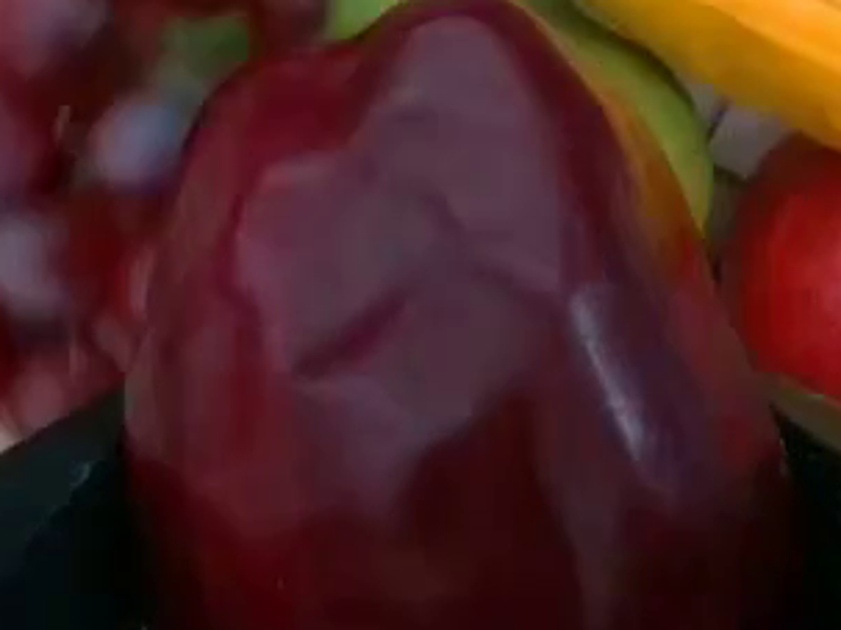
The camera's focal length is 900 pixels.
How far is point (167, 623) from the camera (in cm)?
8.0
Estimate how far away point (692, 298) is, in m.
0.079
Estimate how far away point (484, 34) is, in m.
0.081
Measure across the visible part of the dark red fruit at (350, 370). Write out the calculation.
True span ~ 5.7 cm
Edges: (129, 370), (750, 370)
Span in the image = 750 - 129 = 621 px
